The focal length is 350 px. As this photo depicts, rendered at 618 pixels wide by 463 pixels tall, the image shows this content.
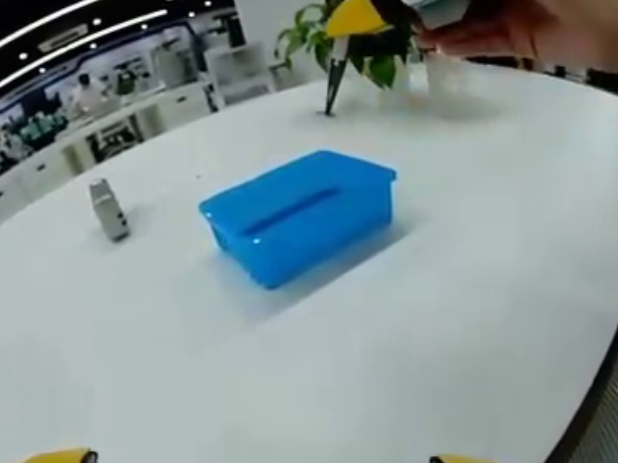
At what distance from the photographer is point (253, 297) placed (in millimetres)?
291

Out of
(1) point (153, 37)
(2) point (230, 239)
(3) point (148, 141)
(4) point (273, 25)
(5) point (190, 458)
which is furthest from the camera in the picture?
(1) point (153, 37)

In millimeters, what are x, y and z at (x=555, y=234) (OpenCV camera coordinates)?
(255, -8, 298)

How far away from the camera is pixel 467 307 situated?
0.243 meters

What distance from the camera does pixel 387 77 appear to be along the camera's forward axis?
65.7 cm

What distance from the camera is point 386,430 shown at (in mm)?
175

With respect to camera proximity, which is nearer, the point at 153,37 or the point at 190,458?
the point at 190,458

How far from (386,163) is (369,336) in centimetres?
30.8

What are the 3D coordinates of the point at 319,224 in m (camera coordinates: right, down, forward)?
(0.009, -0.006, 0.301)

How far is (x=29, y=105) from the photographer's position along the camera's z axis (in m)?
3.735

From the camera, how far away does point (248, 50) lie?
260.1cm

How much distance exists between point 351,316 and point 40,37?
5.965 m

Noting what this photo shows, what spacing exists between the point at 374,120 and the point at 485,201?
1.232 feet

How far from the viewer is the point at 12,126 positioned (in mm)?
3638

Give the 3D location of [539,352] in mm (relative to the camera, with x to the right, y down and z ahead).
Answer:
(163, 75, 195)

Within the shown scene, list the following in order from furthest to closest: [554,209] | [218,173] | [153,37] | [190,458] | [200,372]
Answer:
[153,37], [218,173], [554,209], [200,372], [190,458]

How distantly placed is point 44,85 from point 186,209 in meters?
5.444

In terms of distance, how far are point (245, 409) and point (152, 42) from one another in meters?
5.763

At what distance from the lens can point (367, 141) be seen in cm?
57.1

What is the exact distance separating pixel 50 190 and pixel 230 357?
2.617 metres

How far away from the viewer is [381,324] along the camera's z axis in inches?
9.62

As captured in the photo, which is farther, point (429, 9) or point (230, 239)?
point (230, 239)

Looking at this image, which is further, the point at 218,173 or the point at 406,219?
the point at 218,173
